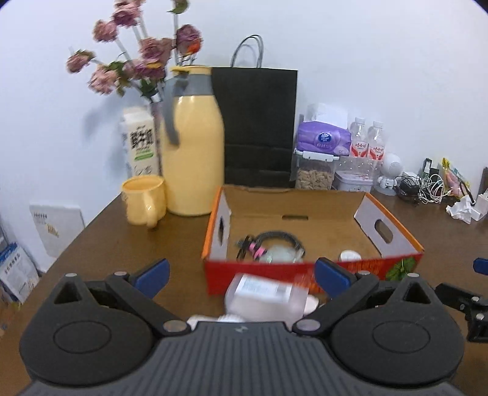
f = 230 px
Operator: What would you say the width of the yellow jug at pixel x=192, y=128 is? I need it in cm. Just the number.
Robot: 13.2
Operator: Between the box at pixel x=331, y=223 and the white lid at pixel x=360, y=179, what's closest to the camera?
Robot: box
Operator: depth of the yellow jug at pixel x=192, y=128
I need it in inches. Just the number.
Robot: 16.0
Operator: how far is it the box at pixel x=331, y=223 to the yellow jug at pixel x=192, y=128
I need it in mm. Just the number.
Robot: 349
